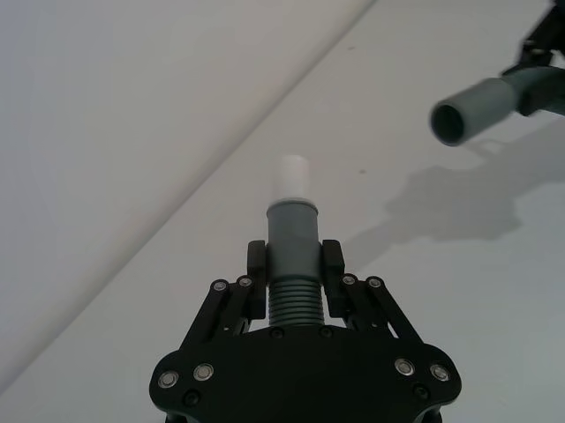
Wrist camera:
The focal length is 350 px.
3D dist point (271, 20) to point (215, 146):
18.5 centimeters.
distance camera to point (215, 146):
46.4 centimeters.
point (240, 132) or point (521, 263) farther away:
Point (240, 132).
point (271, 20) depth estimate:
46.3 centimeters.
